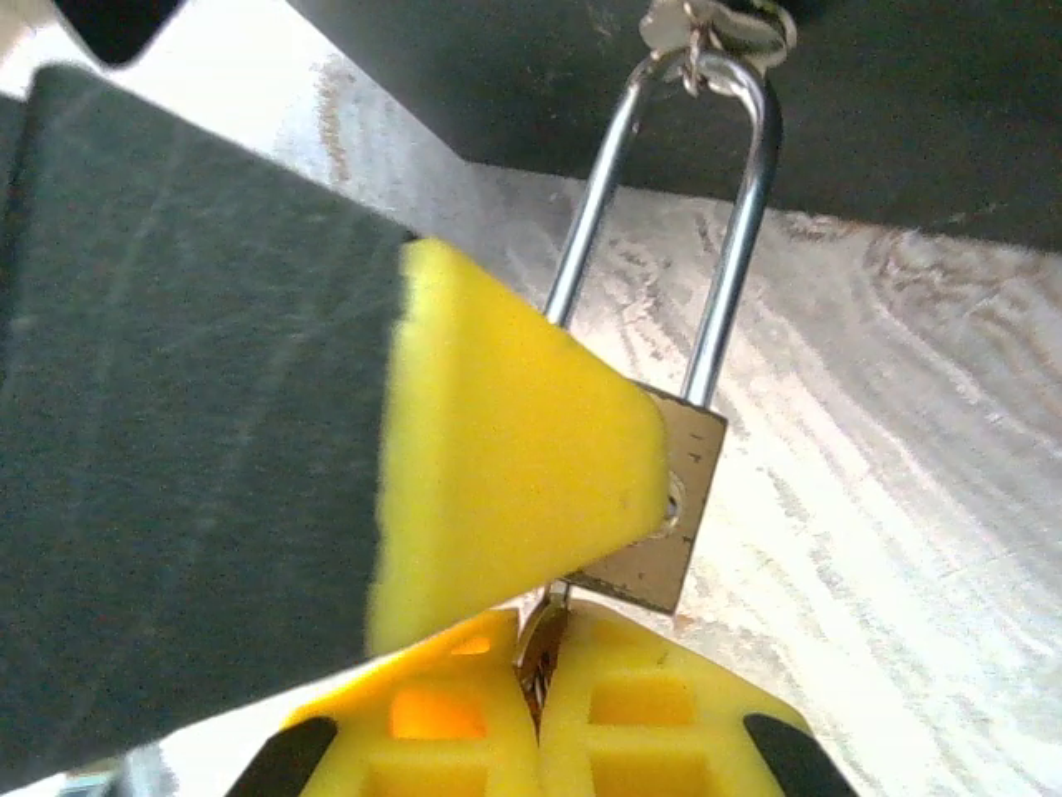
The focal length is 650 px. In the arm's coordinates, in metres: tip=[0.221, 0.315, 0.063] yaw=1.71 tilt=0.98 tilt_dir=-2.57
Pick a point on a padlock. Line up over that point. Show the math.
Padlock: at (643, 573)
Spot straight below the gripper: (540, 644)
Gap right in the picture ~ 0.020 m
Gap up in the picture ~ 0.008 m
Picture right, in the arm's axes = (cos(yaw), sin(yaw)) = (cos(1.71), sin(1.71)) = (-0.139, 0.990)
Picture up, in the arm's axes = (-sin(yaw), cos(yaw)) = (-0.990, -0.139)
Move = gap right * picture right + gap up * picture up = 0.020 * (-0.139, 0.990) + 0.008 * (-0.990, -0.139) = (-0.011, 0.019) m
Target = tip + move = (0.221, 0.315) + (-0.011, 0.019) = (0.210, 0.334) m
Distance to move = sqrt((-0.011)**2 + 0.019**2) = 0.022 m
Lined up before the move (within 0.02 m)? 0.022 >= 0.02, so no
